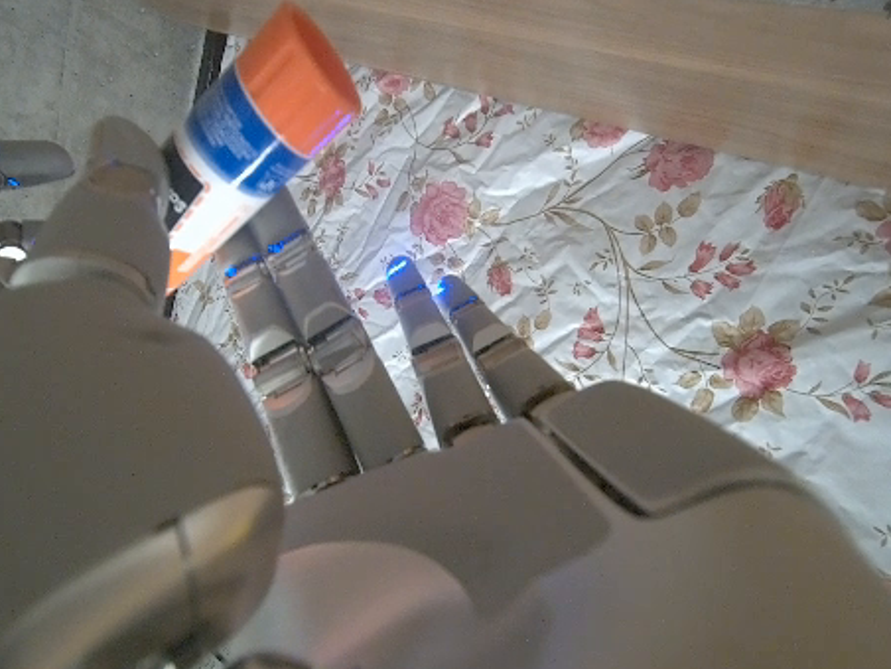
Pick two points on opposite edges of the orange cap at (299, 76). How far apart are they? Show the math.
Real span ≈ 2.1 cm
Edge pixels: (261, 111), (331, 49)
Apparent span = √((331 − 261)² + (111 − 49)²) = 94 px
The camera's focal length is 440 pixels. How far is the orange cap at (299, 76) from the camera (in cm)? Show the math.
Depth = focal length × real span / apparent span = 440 × 2.1 / 94 = 9.8 cm
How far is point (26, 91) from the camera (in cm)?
65.0
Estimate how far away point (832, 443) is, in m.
0.40
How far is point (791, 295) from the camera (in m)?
0.42
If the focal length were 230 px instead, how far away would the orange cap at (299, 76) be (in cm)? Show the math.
Depth = focal length × real span / apparent span = 230 × 2.1 / 94 = 5.1 cm
